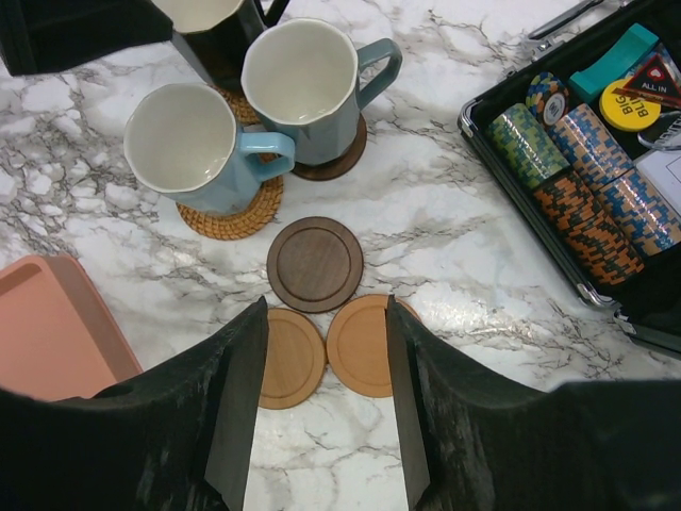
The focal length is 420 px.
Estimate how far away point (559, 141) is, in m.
0.356
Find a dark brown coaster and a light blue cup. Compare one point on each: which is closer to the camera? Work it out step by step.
Dark brown coaster: pixel (315, 260), depth ≈ 38.7 cm
Light blue cup: pixel (187, 149), depth ≈ 32.2 cm
Comparison: 32.2 < 38.7
Answer: light blue cup
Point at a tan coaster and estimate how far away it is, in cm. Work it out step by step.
Position in the image: (296, 353)
Edge pixels: (290, 407), (299, 314)
Size in the image = √((299 - 290)² + (407 - 314)²) = 93 px
Actual size ≈ 8.2 cm
Depth = focal length × actual size / size in the image = 420 × 8.2 / 93 = 37.0 cm
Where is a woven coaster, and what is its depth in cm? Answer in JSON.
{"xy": [237, 226], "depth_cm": 39.9}
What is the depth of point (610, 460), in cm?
3.1
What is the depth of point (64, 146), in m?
0.433
